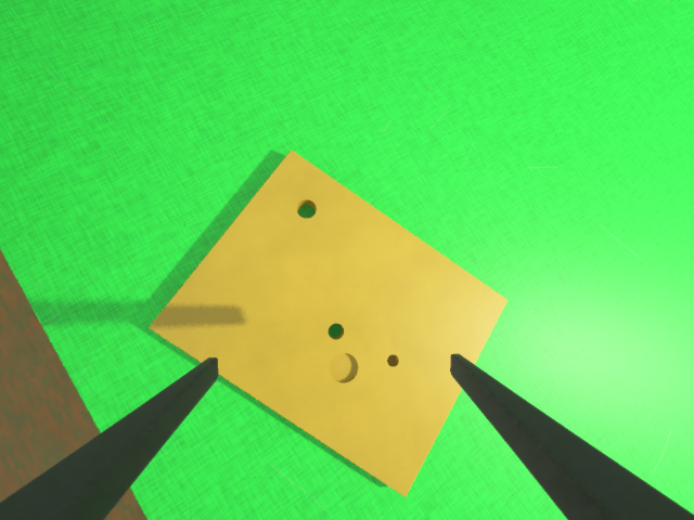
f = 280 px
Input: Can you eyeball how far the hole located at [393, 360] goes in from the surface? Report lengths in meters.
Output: 0.007
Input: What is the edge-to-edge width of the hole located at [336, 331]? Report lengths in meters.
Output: 0.011
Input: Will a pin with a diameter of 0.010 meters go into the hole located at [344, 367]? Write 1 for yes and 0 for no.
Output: 1
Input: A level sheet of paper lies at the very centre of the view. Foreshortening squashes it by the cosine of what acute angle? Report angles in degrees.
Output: 12
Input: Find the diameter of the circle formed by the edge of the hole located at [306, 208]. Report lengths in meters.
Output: 0.014
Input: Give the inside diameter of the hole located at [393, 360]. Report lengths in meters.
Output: 0.008
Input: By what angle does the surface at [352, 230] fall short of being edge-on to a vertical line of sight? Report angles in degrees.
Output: 90
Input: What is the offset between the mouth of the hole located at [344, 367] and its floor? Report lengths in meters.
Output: 0.003
